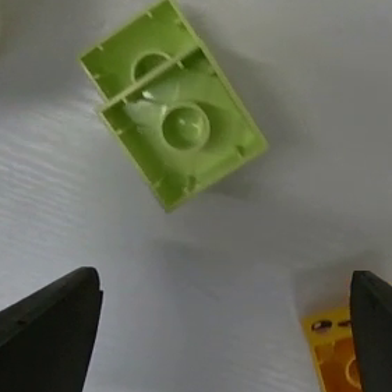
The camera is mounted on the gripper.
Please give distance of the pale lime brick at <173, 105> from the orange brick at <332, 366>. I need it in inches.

The distance is about 3.9 in.

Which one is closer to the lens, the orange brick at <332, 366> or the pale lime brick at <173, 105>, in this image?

The pale lime brick is the nearer one.

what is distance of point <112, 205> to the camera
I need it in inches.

7.2 in, roughly.

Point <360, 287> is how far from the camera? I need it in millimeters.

The camera is 133 mm from point <360, 287>.

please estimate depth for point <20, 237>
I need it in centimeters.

I'd estimate 18.7 cm.

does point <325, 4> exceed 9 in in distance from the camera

no

